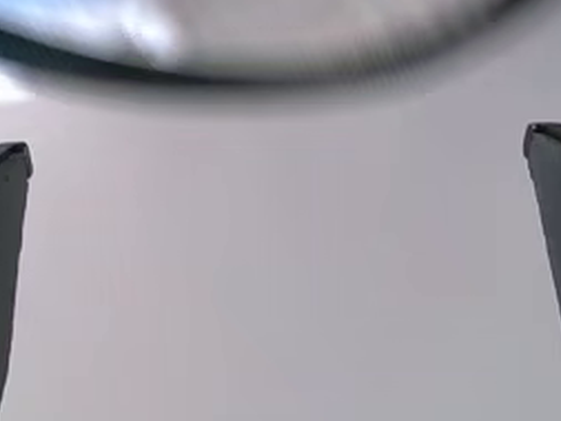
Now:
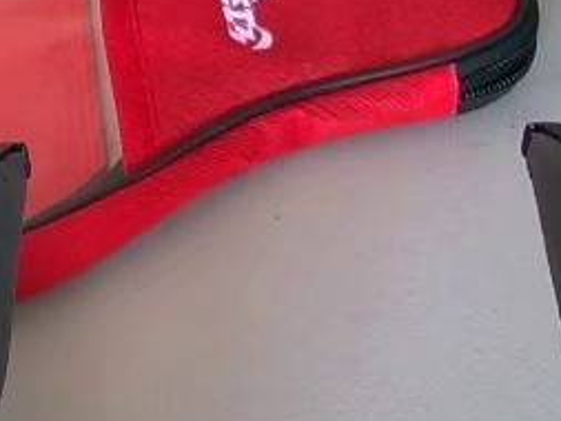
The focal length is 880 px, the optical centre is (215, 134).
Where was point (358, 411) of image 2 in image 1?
out of view
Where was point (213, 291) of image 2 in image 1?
out of view
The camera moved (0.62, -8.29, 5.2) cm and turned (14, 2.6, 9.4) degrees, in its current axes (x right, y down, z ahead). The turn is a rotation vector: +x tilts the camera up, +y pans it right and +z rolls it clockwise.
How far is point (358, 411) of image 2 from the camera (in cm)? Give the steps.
Same point in image 1: out of view, so can't triangulate
Depth by eye: about 20.7 cm
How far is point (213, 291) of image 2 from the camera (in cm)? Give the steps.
Same point in image 1: out of view, so can't triangulate
Depth by eye: about 22.8 cm
